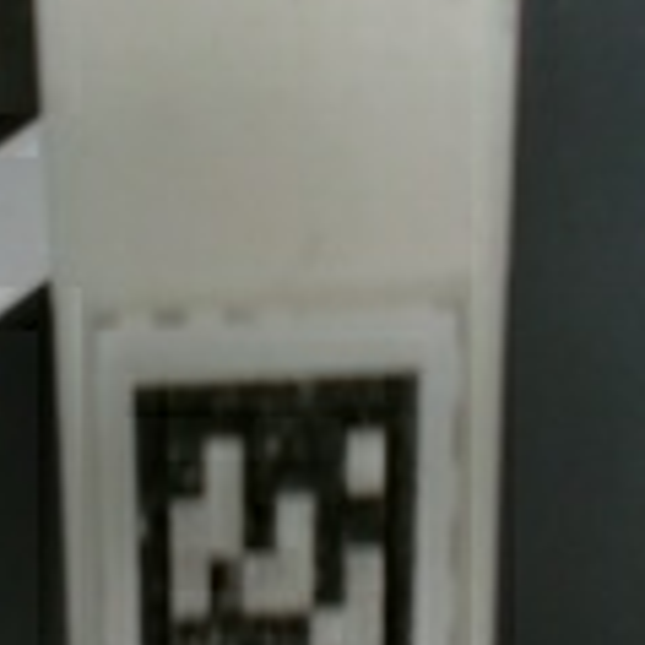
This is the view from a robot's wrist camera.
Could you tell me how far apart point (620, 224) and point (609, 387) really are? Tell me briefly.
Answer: About 1.2 cm apart.
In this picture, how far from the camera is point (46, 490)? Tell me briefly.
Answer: 10.7 cm.
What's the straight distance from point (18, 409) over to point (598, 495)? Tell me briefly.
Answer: Roughly 7.6 cm in a straight line.
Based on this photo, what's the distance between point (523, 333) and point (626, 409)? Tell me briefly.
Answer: 1.5 cm or so.
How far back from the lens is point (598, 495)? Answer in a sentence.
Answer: It's 11.8 cm away.
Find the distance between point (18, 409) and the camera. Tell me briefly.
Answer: Around 10.5 cm.
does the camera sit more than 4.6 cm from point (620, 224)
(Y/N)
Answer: Y.
